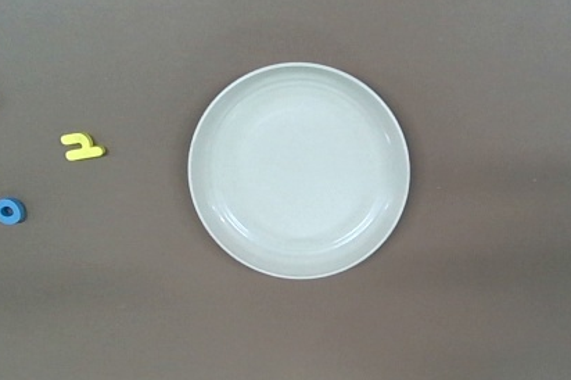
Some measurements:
Let's figure out how wide the plate at pixel (301, 165) is.
A) 0.43m
B) 0.20m
B)
Range to the plate at pixel (301, 165)?
A) 0.50m
B) 1.67m
C) 0.27m
D) 0.91m
A)
